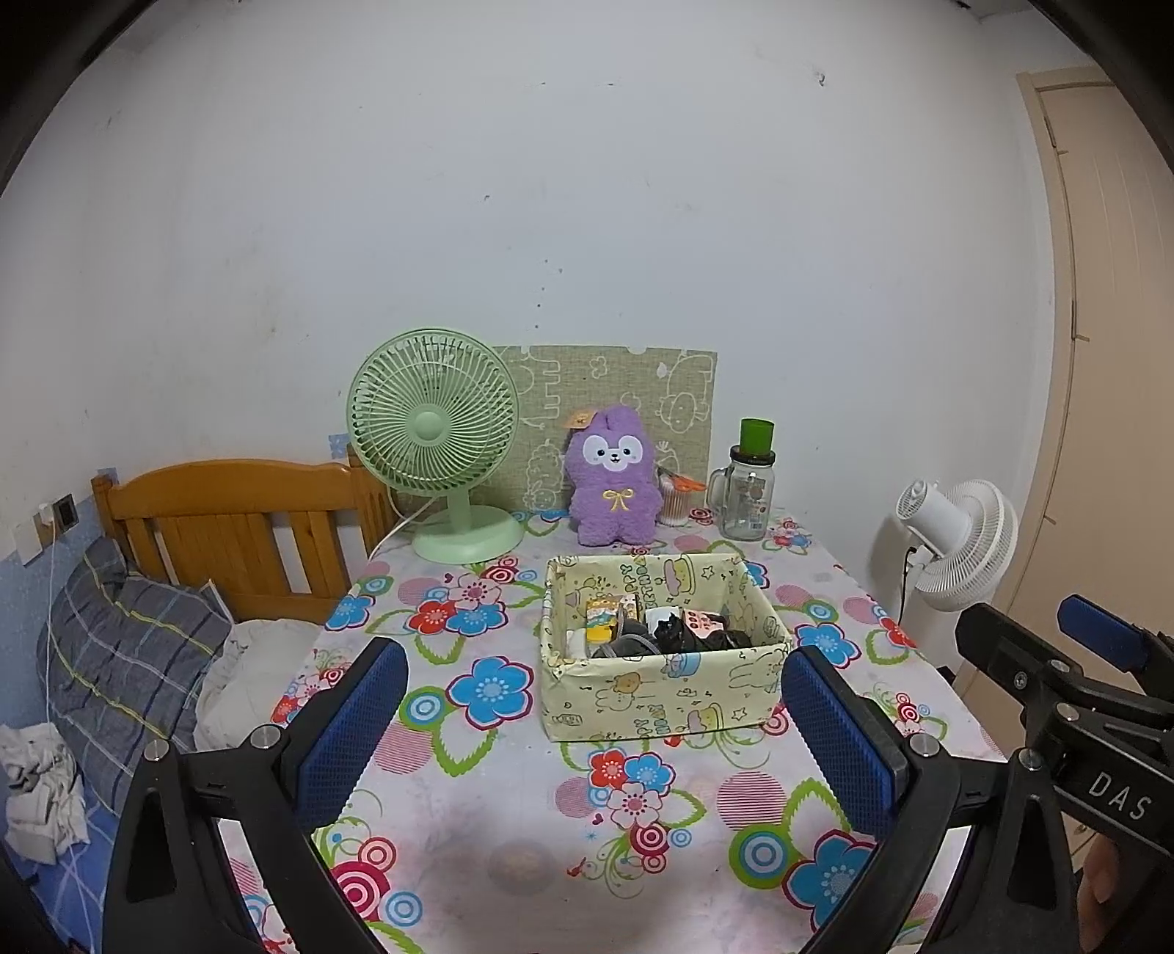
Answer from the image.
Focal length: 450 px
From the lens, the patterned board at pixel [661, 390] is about 75 centimetres away.
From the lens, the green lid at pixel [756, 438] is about 65 centimetres away.
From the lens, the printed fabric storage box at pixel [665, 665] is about 31 centimetres away.
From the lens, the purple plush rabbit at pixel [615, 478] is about 67 centimetres away.
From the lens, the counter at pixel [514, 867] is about 24 centimetres away.
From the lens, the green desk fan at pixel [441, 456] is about 53 centimetres away.
